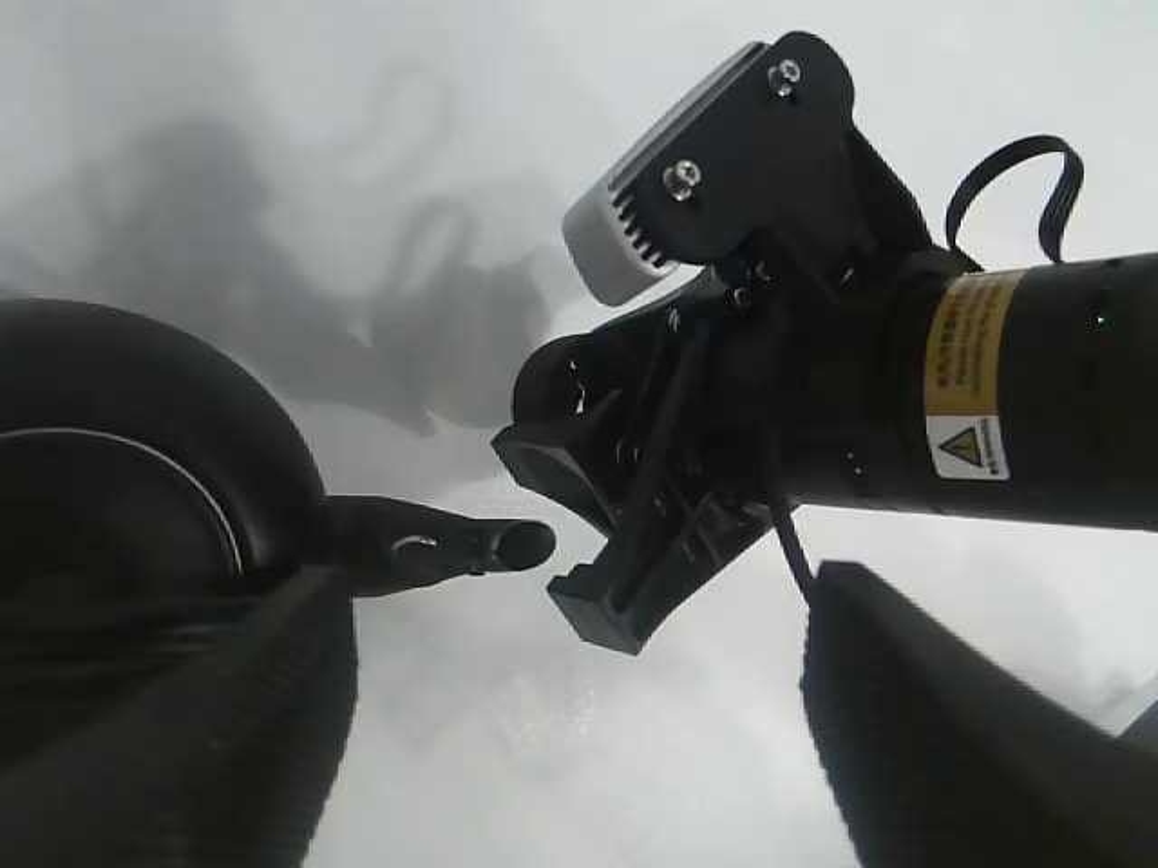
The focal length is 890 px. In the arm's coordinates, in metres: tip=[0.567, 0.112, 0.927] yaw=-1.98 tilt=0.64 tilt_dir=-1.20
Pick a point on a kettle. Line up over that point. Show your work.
Kettle: at (109, 525)
Where the gripper would land: (333, 544)
Offset right in the image ≈ -0.051 m
Offset up in the image ≈ 0.007 m
Image right, in the arm's axes = (cos(yaw), sin(yaw)) = (cos(-1.98), sin(-1.98)) = (-0.398, -0.917)
Image up, in the arm's axes = (-sin(yaw), cos(yaw)) = (0.917, -0.398)
Move = offset right × image right + offset up × image up = -0.051 × (-0.398, -0.917) + 0.007 × (0.917, -0.398) = (0.027, 0.044) m
New position = tip + move = (0.567, 0.112) + (0.027, 0.044) = (0.594, 0.156) m
Length of the move = √(0.027² + 0.044²) = 0.052 m
Lined up before moving (within 0.02 m)? 0.052 ≥ 0.02, so no
